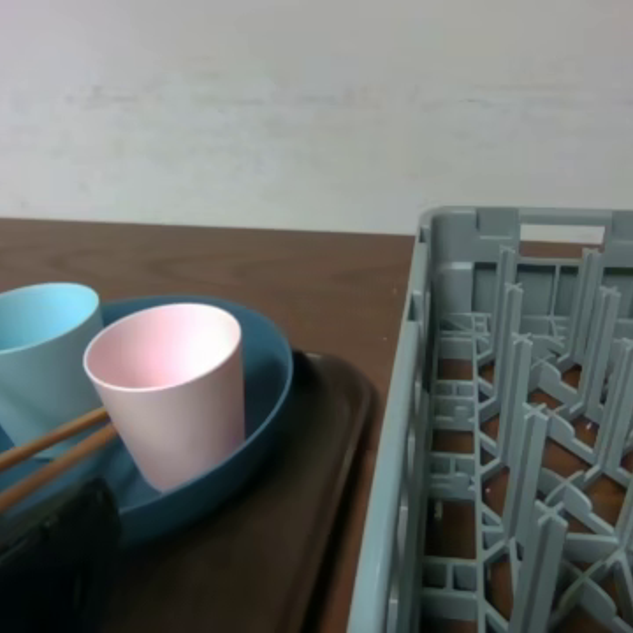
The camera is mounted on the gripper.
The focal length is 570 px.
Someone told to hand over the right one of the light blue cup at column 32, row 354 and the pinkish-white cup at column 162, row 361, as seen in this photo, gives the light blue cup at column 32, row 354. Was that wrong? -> Yes.
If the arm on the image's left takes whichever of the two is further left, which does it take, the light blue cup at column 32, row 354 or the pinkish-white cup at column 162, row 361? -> The light blue cup.
